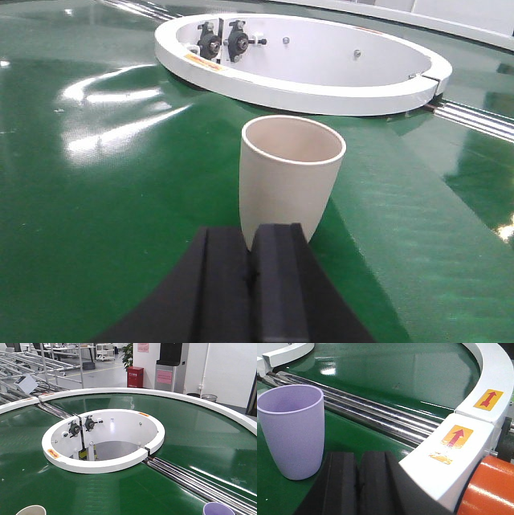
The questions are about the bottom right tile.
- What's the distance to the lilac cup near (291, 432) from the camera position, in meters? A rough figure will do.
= 0.27
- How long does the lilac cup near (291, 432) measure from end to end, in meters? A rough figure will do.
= 0.12
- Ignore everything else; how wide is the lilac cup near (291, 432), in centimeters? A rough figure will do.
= 7
